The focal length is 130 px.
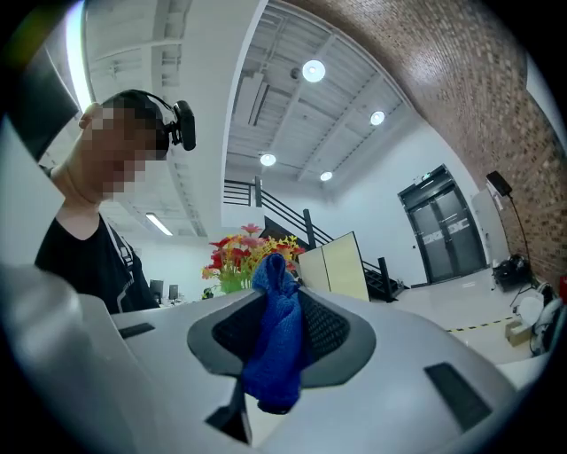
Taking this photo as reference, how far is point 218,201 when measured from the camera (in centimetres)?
208.3

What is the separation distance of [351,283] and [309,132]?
5.072 m

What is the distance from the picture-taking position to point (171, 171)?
1.575 meters

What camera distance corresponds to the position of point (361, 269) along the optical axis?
1885 mm

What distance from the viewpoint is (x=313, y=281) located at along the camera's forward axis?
9.779 feet

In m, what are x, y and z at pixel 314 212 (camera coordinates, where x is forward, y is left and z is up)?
(5.993, -1.380, 0.518)

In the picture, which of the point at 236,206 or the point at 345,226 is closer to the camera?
the point at 236,206

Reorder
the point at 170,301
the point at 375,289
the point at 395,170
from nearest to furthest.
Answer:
1. the point at 170,301
2. the point at 375,289
3. the point at 395,170

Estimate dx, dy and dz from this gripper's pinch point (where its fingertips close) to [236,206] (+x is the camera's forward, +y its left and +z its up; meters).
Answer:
(3.170, 1.203, 0.499)

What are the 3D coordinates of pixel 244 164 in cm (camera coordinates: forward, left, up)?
(551.0, 171.1, 261.6)

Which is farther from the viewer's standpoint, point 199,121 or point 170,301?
point 170,301

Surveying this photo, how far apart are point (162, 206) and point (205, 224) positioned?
3.671 ft

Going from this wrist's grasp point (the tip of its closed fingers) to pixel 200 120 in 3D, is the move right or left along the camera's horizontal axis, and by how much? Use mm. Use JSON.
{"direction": "left", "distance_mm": 728}

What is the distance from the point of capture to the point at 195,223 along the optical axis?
3400 millimetres

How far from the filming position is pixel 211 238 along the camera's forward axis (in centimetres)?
361.6

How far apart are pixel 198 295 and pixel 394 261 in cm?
640.5

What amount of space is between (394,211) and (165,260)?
7.719 metres

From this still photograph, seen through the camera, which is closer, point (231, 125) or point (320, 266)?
point (320, 266)

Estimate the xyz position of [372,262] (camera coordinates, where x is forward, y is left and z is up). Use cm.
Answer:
(451.5, -342.5, -147.9)

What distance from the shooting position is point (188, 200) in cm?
248.7

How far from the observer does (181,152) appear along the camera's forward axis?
1.498 metres

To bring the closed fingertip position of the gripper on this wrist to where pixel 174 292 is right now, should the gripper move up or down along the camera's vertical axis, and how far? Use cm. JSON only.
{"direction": "down", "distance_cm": 166.6}

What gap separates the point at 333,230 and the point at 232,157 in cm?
551.0

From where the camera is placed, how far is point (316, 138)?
472.3cm

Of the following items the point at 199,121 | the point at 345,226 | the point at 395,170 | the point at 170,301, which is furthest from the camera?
the point at 345,226

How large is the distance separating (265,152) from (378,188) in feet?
14.758

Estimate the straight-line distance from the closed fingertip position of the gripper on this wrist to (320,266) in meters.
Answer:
2.936
